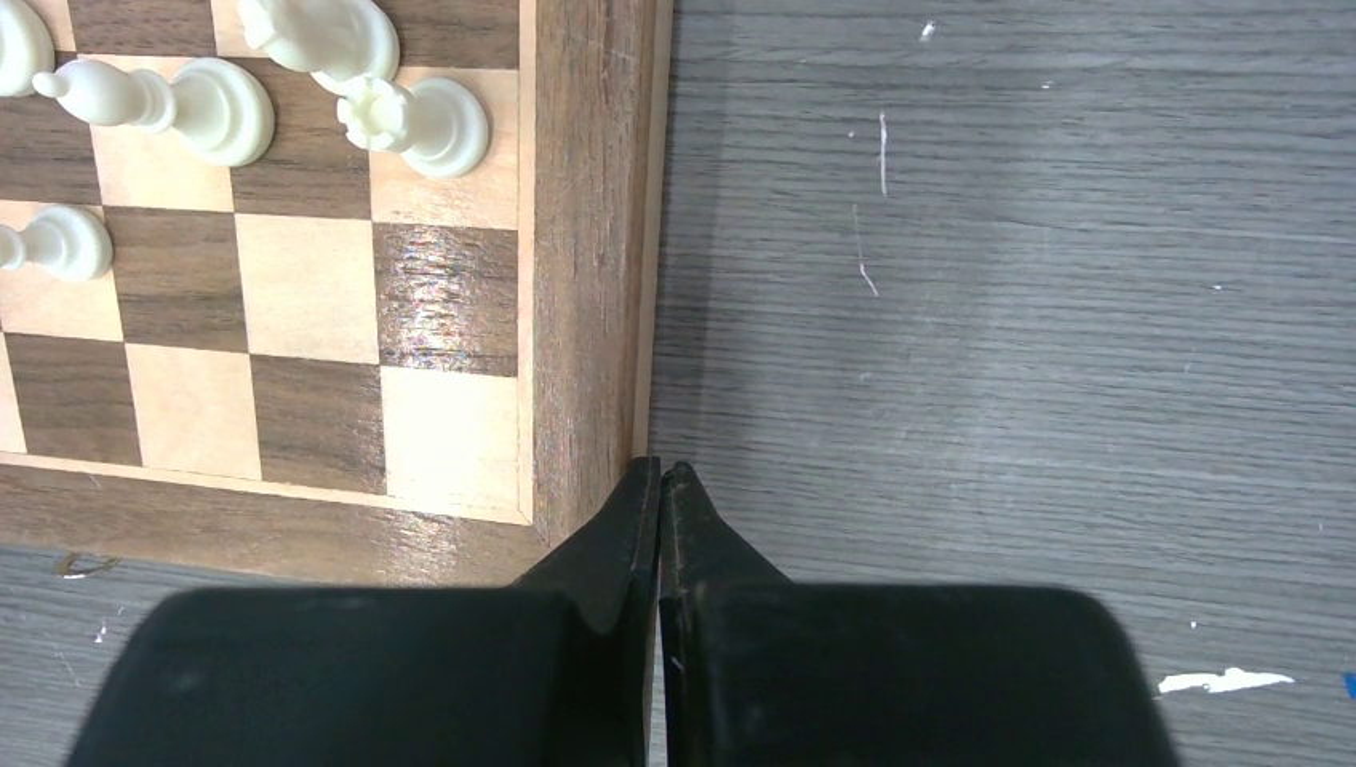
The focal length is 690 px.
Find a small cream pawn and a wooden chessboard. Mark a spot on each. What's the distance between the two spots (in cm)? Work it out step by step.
Small cream pawn: pixel (63, 243), depth ≈ 14.8 cm
Wooden chessboard: pixel (331, 395), depth ≈ 15.4 cm
Difference in the image plane ≈ 6.5 cm
Depth difference = 15.4 - 14.8 = 0.6 cm
Distance = √(difference in the image plane² + depth difference²) = √(6.5² + 0.6²) = 6.5 cm
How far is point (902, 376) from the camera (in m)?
0.155
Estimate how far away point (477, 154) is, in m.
0.136
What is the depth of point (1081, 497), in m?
0.156
